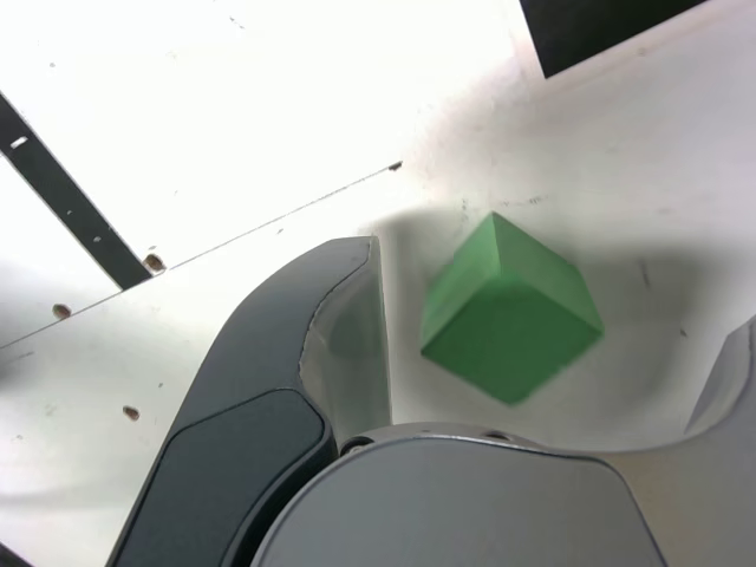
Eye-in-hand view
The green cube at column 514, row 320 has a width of 5.5 cm.
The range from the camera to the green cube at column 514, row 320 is 13.5 cm.
